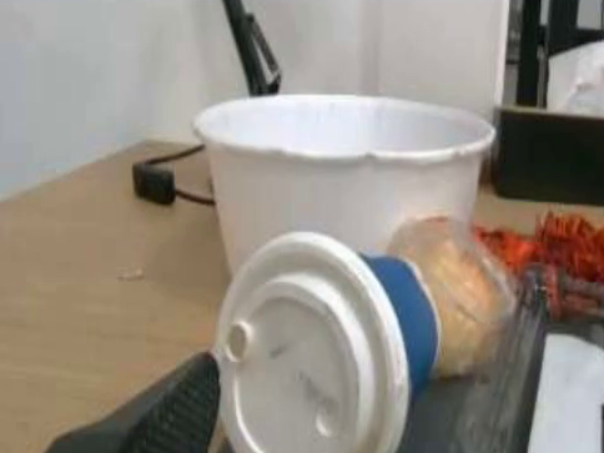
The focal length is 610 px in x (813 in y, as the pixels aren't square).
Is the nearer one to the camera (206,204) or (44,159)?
(206,204)

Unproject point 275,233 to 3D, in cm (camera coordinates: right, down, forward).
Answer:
(-1.5, 0.5, 39.1)

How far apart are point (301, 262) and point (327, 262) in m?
0.012

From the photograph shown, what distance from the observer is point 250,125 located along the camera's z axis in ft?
1.727

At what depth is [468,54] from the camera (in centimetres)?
71.4

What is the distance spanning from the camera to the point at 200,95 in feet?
2.846

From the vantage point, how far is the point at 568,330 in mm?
353

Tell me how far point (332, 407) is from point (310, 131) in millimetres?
347

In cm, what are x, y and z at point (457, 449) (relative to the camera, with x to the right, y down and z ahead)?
(6.5, 7.0, 24.2)

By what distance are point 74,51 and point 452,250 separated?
2.311ft

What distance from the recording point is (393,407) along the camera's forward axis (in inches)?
8.89

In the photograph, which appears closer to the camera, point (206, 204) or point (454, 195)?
point (454, 195)

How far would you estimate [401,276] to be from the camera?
1.004 feet

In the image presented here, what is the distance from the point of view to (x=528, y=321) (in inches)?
14.11

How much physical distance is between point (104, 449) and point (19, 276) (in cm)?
43.0

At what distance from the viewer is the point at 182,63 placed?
2.831 ft

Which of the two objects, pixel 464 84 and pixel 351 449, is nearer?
pixel 351 449

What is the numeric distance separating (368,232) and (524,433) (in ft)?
0.461

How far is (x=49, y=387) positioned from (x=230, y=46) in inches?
21.74

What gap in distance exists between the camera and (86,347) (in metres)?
0.385

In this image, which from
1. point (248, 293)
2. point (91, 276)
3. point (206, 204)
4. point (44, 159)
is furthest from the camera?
point (44, 159)

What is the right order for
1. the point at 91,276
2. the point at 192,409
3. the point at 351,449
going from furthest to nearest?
the point at 91,276, the point at 351,449, the point at 192,409

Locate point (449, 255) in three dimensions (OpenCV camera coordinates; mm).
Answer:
(83, 12, 333)
